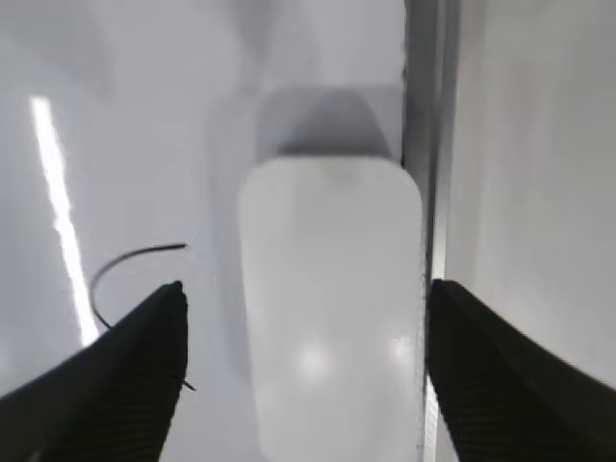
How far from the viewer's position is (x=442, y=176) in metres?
0.17

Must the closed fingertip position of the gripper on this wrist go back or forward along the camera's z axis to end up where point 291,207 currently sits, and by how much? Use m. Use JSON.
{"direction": "forward", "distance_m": 0.031}

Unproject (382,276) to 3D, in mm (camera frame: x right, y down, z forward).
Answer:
(24, 21, 158)

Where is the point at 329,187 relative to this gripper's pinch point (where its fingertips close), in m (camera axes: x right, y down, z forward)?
(0.007, -0.034, 0.027)

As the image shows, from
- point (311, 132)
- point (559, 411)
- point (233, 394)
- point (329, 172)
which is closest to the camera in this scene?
point (559, 411)

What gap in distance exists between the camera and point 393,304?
0.16 metres

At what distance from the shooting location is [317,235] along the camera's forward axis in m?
0.15

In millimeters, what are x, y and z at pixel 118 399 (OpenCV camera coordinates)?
(-32, 32, 80)

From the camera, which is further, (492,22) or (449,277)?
(449,277)

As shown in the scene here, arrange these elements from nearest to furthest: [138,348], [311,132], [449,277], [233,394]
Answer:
[138,348] < [311,132] < [449,277] < [233,394]

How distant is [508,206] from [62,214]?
0.17m

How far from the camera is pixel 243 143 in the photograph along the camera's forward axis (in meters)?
0.17

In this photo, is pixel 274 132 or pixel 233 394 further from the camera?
pixel 233 394

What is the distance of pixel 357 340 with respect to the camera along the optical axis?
0.551 feet

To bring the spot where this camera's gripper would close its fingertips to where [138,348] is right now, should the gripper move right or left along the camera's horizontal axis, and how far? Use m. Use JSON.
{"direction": "left", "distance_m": 0.031}

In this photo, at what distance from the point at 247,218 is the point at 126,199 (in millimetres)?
60

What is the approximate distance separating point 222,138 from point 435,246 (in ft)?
0.30

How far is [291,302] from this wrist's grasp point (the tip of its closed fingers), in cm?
4.4

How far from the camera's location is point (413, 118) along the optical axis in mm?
165

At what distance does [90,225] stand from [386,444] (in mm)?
146

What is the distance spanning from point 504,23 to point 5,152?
0.608ft

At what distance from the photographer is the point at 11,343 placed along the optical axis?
0.22 meters

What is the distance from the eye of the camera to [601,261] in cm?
18.9

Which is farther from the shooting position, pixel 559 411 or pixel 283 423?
pixel 283 423

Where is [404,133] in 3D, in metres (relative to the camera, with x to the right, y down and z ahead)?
(0.033, -0.028, 0.167)

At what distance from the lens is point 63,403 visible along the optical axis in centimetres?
7.0

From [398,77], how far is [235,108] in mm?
58
